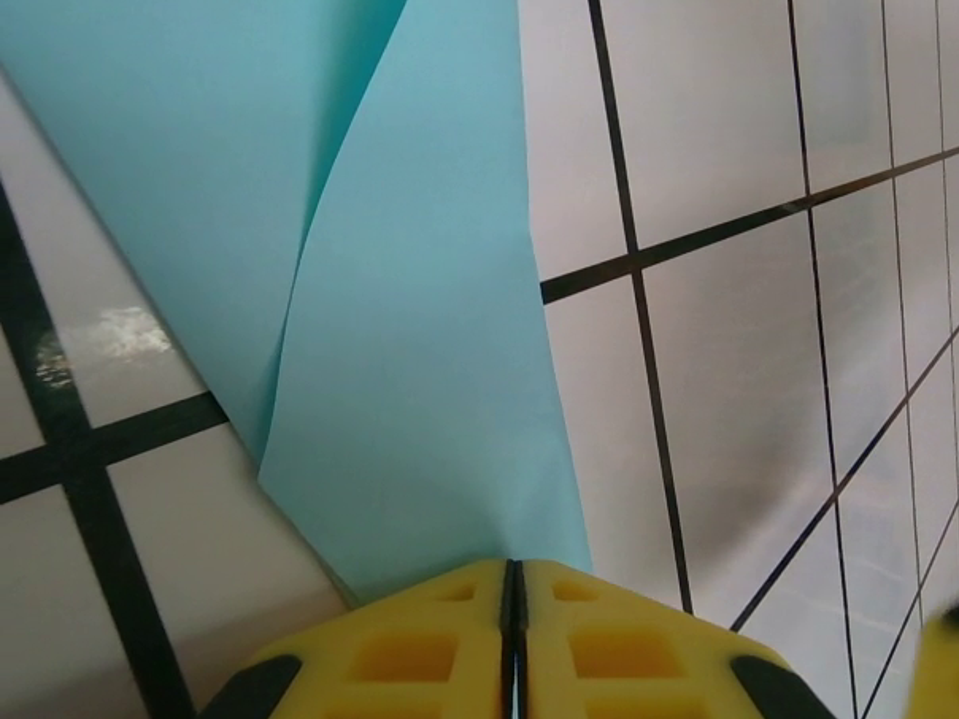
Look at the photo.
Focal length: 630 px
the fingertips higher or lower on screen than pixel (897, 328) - lower
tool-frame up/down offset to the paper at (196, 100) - 3 in up
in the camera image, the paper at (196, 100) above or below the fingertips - above
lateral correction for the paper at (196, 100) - left
